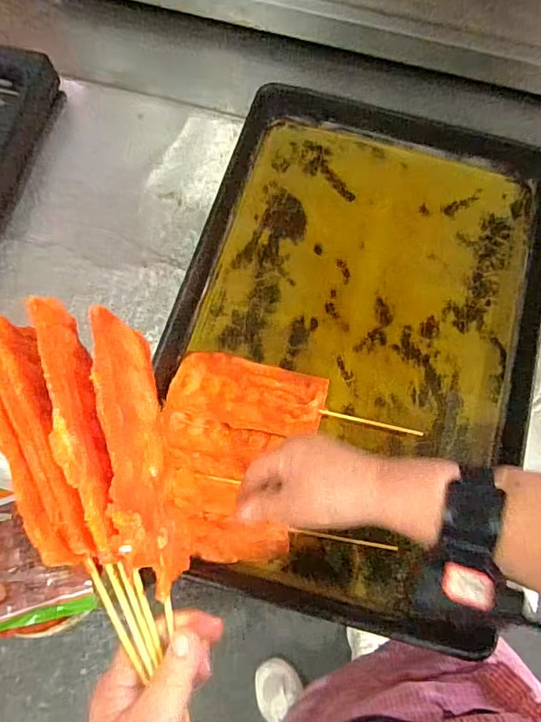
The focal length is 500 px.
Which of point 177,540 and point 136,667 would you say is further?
point 177,540

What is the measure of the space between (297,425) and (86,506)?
0.955 feet

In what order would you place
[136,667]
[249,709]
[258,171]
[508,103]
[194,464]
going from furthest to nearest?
[249,709] → [508,103] → [258,171] → [194,464] → [136,667]

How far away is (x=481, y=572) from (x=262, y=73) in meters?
0.802

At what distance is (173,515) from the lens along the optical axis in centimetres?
34.6

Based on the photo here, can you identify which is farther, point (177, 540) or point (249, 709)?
point (249, 709)

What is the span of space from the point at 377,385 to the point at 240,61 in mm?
590

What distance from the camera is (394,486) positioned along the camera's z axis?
320 mm

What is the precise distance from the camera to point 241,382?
1.839 ft

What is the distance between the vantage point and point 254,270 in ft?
2.044

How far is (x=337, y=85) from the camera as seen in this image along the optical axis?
82.4 centimetres

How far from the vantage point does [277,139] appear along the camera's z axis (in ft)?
2.261

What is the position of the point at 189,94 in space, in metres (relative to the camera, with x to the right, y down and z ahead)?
(-0.122, -0.405, 0.802)

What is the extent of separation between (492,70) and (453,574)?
768 mm

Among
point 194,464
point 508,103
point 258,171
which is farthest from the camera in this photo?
point 508,103

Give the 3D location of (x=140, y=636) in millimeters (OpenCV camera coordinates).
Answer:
(-78, 167, 296)

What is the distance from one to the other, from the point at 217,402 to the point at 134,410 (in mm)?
217

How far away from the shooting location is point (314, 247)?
635mm

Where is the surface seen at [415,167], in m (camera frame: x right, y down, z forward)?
(0.195, -0.255, 0.668)

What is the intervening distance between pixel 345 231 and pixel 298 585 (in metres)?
0.425

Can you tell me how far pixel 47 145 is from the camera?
2.352 ft

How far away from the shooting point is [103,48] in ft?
2.670

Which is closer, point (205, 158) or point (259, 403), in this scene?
point (259, 403)
